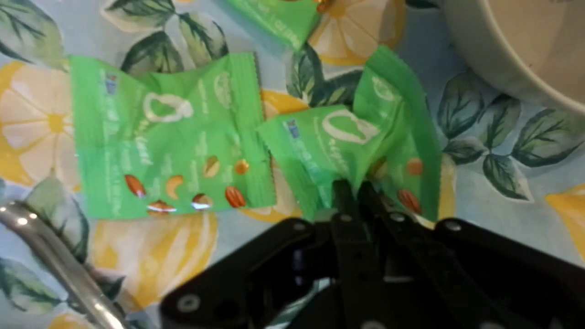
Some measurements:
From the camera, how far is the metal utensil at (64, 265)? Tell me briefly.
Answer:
The depth is 18.8 cm.
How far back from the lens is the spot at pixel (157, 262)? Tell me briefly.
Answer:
19.6 cm from the camera.
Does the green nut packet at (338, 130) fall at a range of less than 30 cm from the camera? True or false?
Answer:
True
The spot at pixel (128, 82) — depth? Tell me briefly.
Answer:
Its depth is about 16.2 cm.
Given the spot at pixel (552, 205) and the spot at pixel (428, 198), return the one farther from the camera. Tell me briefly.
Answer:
It would be the spot at pixel (552, 205).
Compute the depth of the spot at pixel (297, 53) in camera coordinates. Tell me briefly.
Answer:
About 18.7 cm from the camera.
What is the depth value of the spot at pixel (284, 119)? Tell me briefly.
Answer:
17.4 cm.
